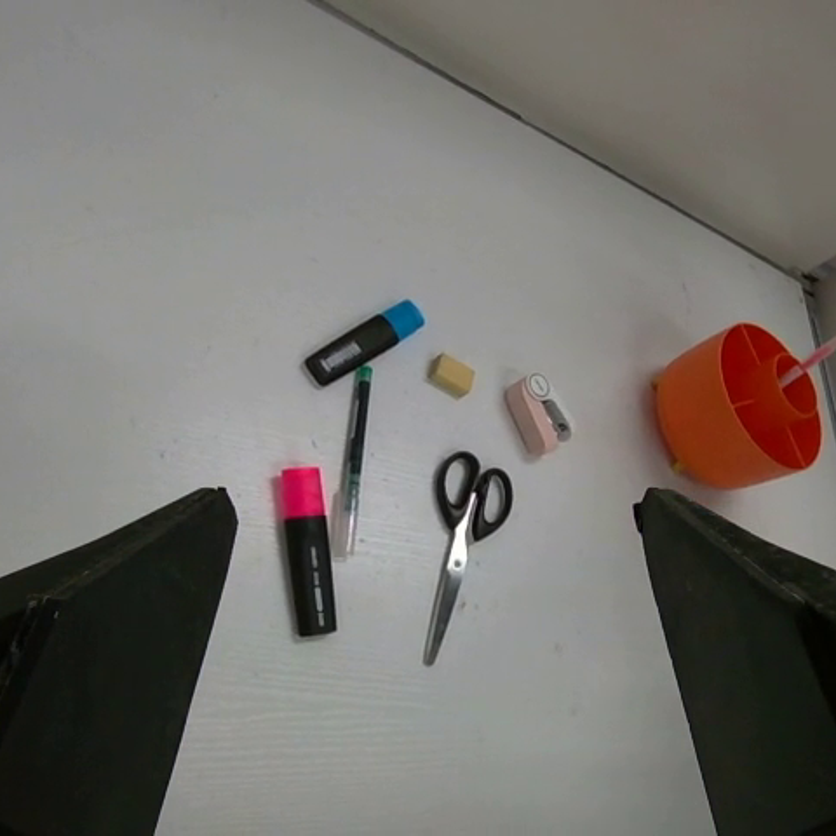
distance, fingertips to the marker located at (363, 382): 354 mm.
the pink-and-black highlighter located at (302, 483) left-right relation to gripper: Left.
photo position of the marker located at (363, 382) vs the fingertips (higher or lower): Higher.
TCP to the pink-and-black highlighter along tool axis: 162 mm.
